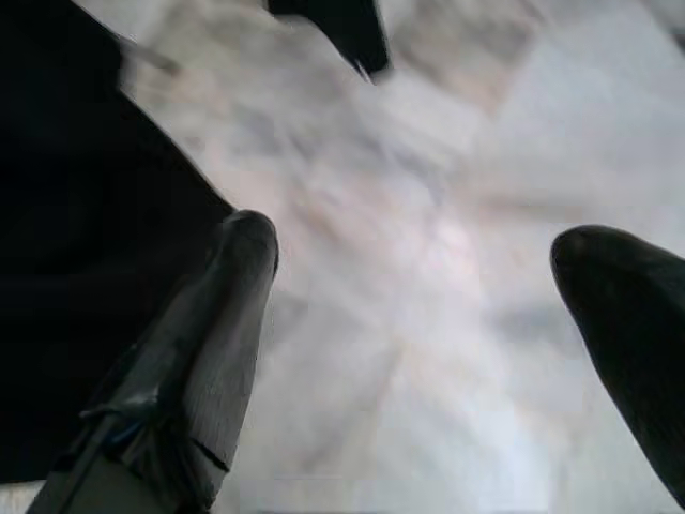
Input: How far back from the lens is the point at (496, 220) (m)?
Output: 0.787
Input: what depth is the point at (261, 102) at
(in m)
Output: 0.950
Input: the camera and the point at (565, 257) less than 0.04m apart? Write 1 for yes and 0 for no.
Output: 0
